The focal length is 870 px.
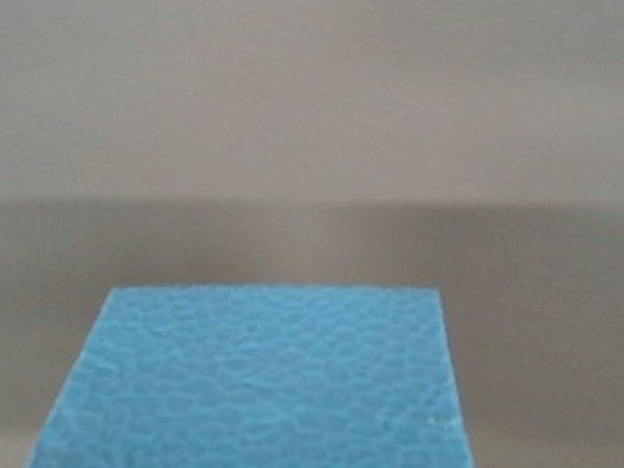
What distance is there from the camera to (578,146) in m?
0.22

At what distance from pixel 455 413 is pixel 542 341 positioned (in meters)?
0.12

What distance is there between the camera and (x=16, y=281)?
0.24 meters

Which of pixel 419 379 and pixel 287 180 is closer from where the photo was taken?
pixel 419 379

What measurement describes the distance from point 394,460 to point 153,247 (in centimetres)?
13.0

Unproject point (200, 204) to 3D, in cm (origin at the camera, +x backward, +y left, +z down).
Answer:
(-23.3, 3.0, -0.8)

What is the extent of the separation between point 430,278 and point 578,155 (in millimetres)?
51

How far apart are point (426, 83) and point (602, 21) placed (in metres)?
0.05

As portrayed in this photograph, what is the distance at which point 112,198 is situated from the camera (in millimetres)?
233

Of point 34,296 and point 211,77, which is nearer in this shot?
point 211,77

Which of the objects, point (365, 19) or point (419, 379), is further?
point (365, 19)

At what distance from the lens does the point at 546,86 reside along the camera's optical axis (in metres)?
0.22

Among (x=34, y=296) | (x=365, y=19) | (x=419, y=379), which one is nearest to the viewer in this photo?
(x=419, y=379)

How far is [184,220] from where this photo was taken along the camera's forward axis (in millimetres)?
234

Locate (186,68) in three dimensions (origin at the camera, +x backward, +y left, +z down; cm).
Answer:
(-22.1, 3.2, -4.2)

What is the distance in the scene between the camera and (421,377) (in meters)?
0.14

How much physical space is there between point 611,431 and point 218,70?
0.15m

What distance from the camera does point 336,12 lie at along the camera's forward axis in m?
0.21

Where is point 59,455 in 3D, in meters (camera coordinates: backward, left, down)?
(-0.121, 0.035, 0.031)

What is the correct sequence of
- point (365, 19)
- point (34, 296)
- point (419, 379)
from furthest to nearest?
point (34, 296)
point (365, 19)
point (419, 379)

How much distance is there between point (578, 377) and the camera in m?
0.24

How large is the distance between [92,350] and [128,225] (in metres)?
0.09

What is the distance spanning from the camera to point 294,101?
0.22 m
